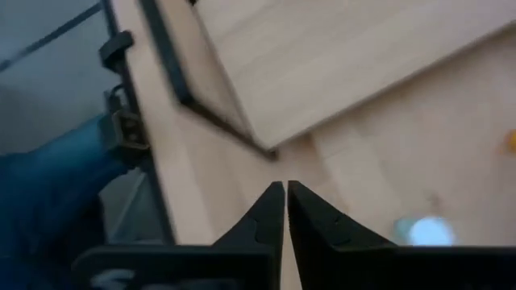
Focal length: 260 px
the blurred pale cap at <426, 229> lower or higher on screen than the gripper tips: Lower.
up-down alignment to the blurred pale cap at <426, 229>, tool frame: Down: 6.2 cm.
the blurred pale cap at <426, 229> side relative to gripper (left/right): Right.
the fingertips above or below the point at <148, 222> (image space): Above.
